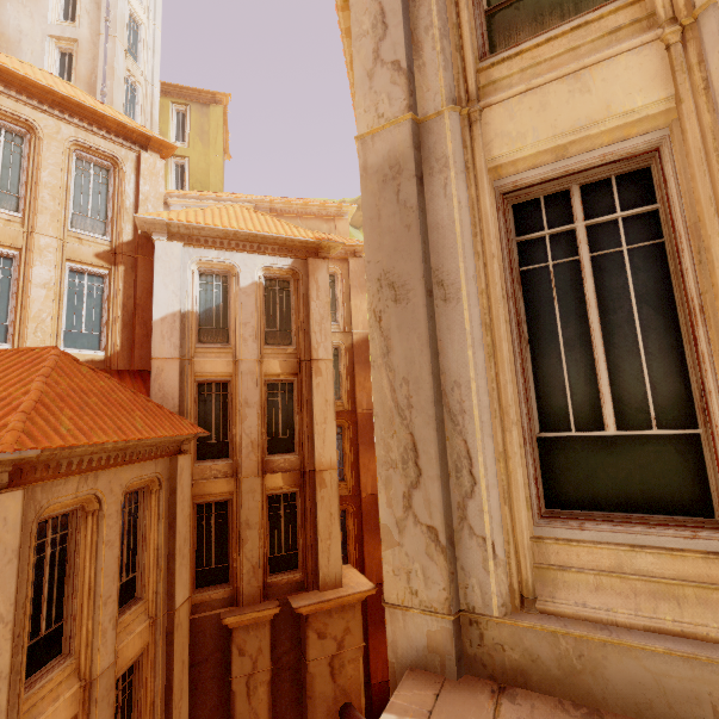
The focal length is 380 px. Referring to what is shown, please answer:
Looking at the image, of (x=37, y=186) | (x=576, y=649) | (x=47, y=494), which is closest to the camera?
(x=576, y=649)

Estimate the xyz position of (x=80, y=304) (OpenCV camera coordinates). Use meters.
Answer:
(-8.78, -1.73, 11.75)

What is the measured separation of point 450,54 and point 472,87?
0.36 metres

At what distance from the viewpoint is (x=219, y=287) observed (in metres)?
13.4

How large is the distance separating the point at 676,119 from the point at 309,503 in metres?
12.8

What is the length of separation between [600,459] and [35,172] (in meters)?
15.4

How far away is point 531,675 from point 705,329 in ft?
8.13

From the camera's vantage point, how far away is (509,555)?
2706 millimetres

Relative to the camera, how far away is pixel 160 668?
9241 mm

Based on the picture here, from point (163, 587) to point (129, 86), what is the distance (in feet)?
75.5

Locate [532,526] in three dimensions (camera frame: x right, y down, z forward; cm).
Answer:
(125, 121, 281)

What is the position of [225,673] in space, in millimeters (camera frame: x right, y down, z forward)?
(-4042, 9435, 11416)

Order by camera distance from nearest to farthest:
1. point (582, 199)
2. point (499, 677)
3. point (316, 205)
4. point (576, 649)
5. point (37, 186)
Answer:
point (576, 649) < point (499, 677) < point (582, 199) < point (37, 186) < point (316, 205)

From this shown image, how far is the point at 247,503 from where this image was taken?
12.2 metres

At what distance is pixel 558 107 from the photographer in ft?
9.65

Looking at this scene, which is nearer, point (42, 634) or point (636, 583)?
point (636, 583)

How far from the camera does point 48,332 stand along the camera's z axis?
1070 cm

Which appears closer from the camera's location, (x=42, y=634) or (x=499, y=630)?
(x=499, y=630)

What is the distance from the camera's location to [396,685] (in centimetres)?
276

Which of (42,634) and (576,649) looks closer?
(576,649)

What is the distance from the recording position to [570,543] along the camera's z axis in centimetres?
266

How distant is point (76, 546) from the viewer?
726cm

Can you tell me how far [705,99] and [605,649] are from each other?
137 inches
